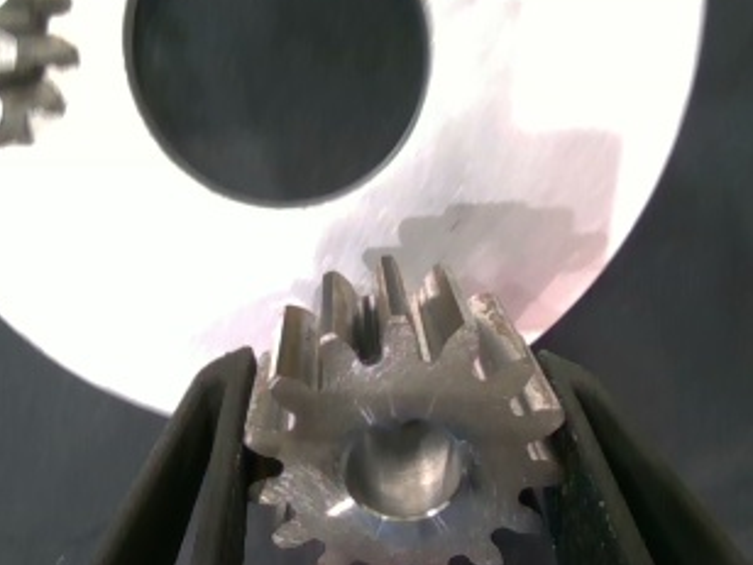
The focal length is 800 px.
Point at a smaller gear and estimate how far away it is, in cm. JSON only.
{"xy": [397, 463], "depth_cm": 10.9}
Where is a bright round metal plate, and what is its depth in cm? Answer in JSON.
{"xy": [524, 184], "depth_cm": 14.1}
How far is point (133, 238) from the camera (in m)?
0.14
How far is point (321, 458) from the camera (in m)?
0.10
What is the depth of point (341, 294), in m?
0.11
